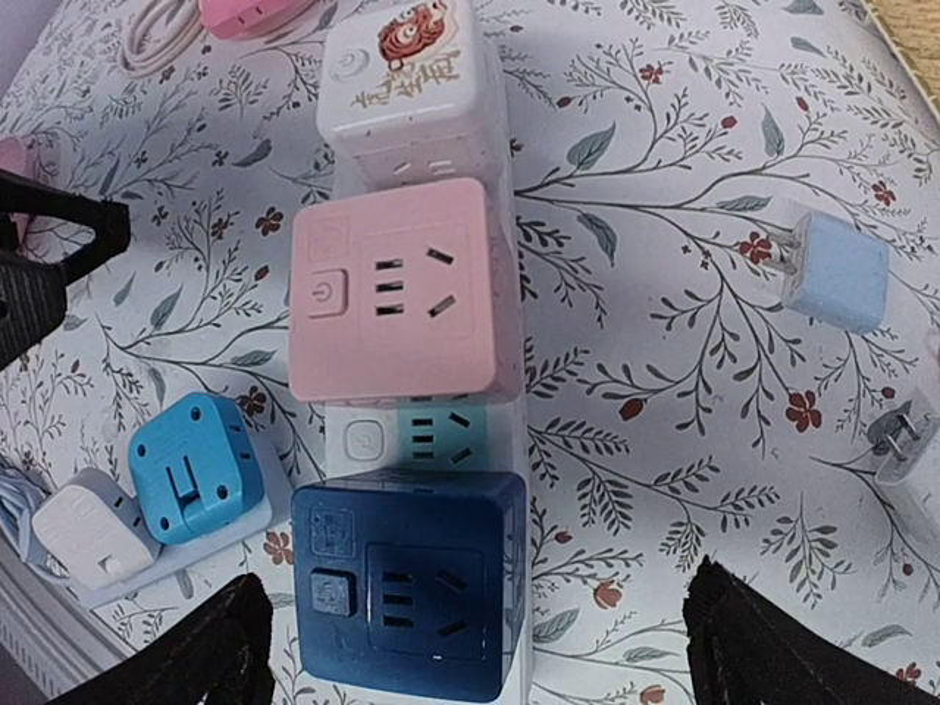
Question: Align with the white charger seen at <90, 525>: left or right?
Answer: Left.

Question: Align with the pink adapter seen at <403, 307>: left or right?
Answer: Left.

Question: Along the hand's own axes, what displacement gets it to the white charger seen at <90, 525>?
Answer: 17.8cm left, 6.1cm down and 6.3cm forward.

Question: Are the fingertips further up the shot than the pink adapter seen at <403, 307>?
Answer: Nope.

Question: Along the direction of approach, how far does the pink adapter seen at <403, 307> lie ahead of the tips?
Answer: Roughly 6.0cm.

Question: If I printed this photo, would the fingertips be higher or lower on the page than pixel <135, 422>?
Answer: Lower.

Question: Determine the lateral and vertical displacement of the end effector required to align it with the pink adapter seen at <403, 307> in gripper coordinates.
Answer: 1.9cm left and 4.2cm up.

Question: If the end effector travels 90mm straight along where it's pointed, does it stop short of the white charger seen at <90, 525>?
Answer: Nope.

